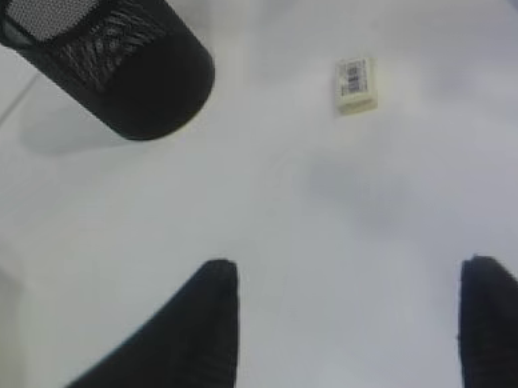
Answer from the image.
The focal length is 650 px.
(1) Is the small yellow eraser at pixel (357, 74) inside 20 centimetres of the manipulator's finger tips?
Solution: Nope
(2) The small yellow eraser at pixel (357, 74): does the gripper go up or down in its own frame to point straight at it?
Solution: Down
